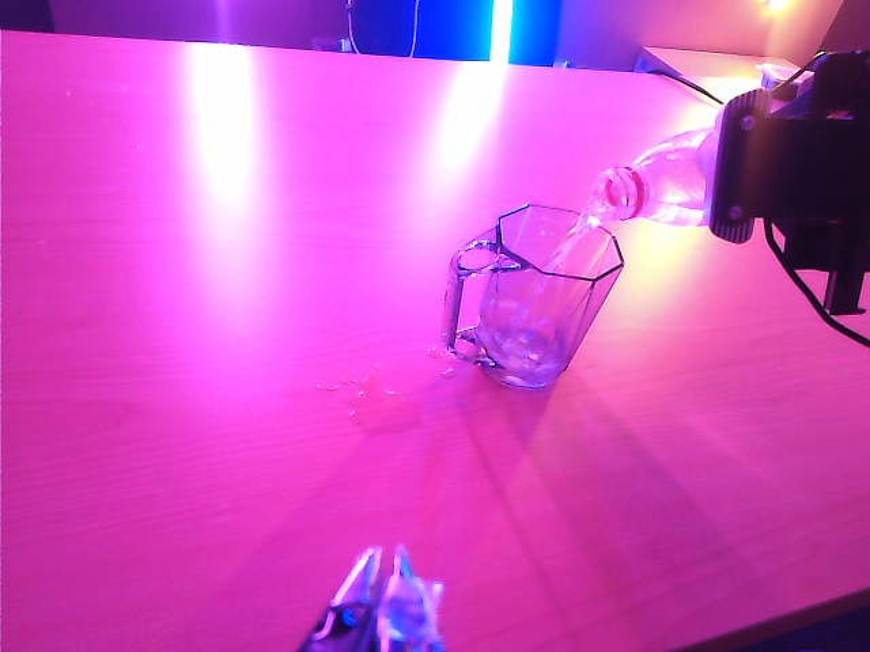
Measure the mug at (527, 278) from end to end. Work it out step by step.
Physical size ≈ 11.8 cm
Edges: (480, 364), (567, 209)
Size in pixels = √((567 − 480)² + (364 − 209)²) = 178 px
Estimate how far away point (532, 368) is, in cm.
40.7
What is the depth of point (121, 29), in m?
1.253
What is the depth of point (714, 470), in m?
0.395
